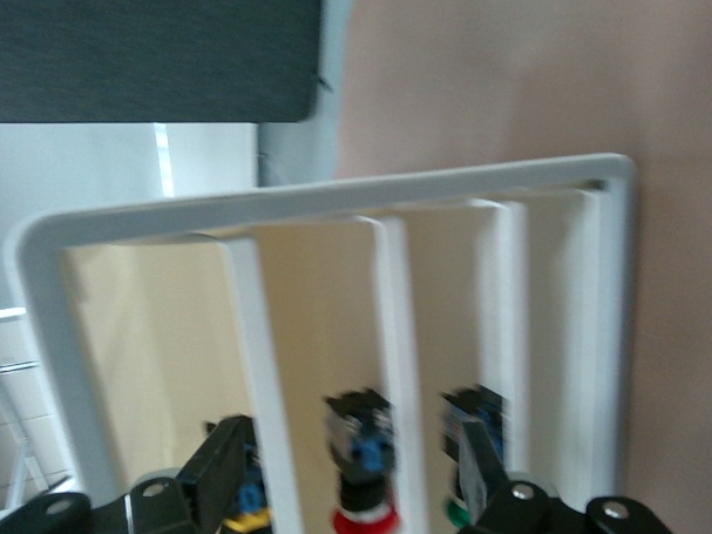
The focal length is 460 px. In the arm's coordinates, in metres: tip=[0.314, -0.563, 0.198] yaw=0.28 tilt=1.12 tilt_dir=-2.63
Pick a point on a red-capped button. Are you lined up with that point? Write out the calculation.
Red-capped button: at (361, 513)
Where the gripper would land, going straight down: (686, 340)
Error right in the image ≈ -0.055 m
Error up in the image ≈ -0.087 m
Image right, in the arm's axes = (cos(yaw), sin(yaw)) = (cos(0.28), sin(0.28)) = (0.961, 0.276)
Image up, in the arm's axes = (-sin(yaw), cos(yaw)) = (-0.276, 0.961)
Move = error right * image right + error up * image up = -0.055 * (0.961, 0.276) + (-0.087) * (-0.276, 0.961) = (-0.029, -0.099) m
New position = tip + move = (0.314, -0.563) + (-0.029, -0.099) = (0.285, -0.662) m
Distance to move = sqrt((-0.029)^2 + (-0.099)^2) = 0.103 m
Lined up (within 0.02 m)? 0.103 >= 0.02, so no
